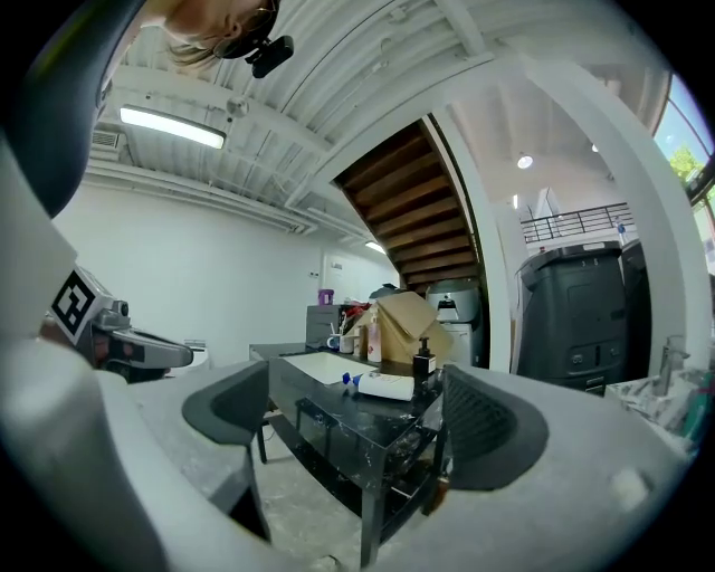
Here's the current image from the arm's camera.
Give me the range from the camera to the spot at pixel (231, 174). Answer in feet. Number only.
5.9
What depth does the camera see the spot at pixel (350, 280) at, in feet? Number only.
12.0
depth of the spot at pixel (396, 207) relative to the spot at pixel (487, 199), how much more
Answer in feet. Number only.
4.1
How far does the camera sit from the spot at pixel (276, 299), in feet? Number only.
8.4
Guess how far the spot at pixel (288, 401) is from the lens. Answer in feet. Number only.
1.5
How far is the spot at pixel (218, 155) from where the picture was taken, in feet? Number only.
4.7
What's the as-the-crow-flies distance from the spot at pixel (231, 174) to the spot at pixel (288, 401), in feet? Number only.
9.1
